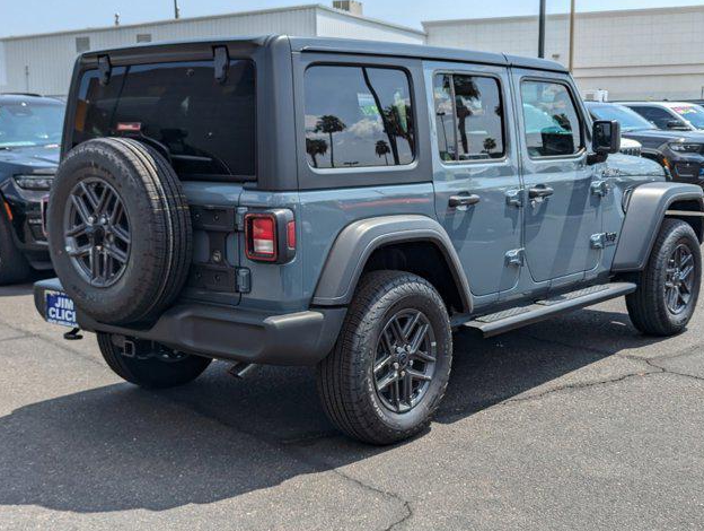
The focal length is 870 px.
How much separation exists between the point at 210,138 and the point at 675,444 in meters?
2.64

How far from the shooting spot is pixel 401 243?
420 centimetres

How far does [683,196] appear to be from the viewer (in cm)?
615

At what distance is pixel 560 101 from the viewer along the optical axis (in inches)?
219

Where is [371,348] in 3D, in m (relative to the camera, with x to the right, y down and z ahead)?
(0.09, 0.38, 3.97)

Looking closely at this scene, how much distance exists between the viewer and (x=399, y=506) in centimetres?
354

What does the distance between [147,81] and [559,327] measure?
3803mm

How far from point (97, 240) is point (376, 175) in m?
1.31

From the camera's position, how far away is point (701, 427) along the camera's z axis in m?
4.43

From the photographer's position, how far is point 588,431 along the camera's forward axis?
439cm

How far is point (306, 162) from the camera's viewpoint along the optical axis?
3816 mm

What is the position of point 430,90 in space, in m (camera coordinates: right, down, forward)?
(0.40, -0.89, 4.49)

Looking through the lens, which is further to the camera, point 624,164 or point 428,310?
point 624,164

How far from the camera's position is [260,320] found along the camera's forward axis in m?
3.70

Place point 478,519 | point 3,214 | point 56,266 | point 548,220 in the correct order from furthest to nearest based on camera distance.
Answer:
1. point 3,214
2. point 548,220
3. point 56,266
4. point 478,519

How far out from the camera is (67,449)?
4.18 meters

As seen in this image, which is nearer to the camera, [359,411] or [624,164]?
[359,411]

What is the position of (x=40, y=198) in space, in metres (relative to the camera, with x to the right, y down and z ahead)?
(-2.81, -0.60, 7.88)

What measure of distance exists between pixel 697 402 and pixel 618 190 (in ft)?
5.38

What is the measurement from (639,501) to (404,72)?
2276 mm

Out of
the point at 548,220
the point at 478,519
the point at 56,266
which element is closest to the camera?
the point at 478,519

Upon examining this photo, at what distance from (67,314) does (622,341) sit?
3.82 m

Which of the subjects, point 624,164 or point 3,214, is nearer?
point 624,164
